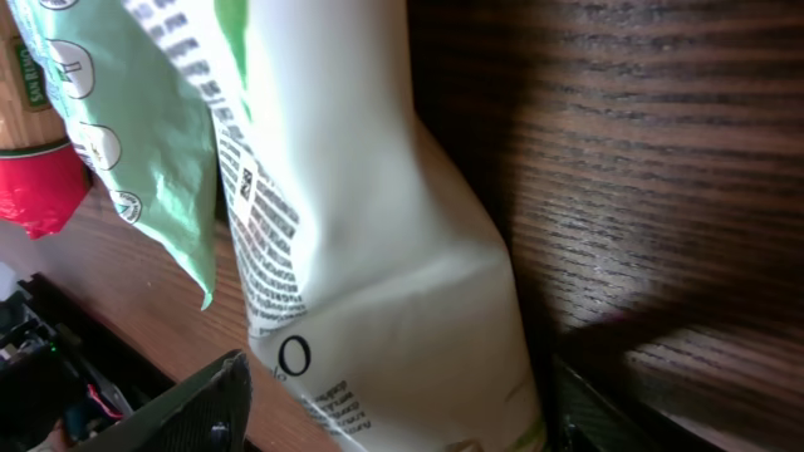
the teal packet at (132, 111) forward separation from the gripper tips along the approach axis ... 0.032 meters
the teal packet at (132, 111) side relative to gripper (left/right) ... Left
